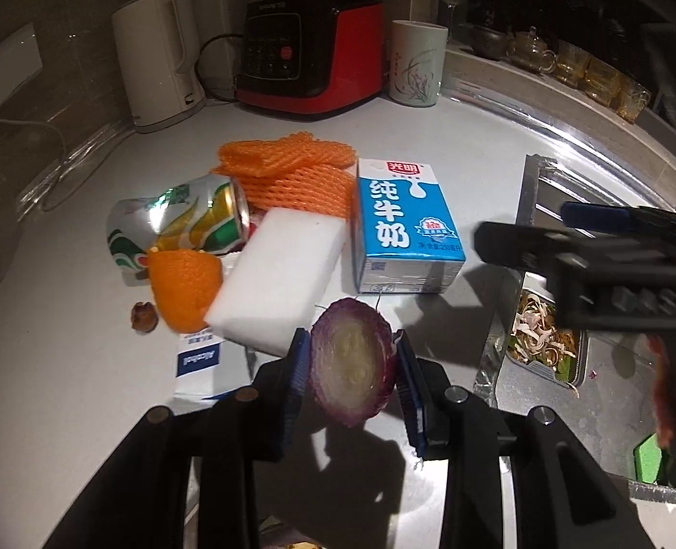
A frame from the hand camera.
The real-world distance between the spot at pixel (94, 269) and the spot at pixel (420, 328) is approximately 306 mm.
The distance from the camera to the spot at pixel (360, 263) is 188 mm.
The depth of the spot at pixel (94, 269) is 227 mm.
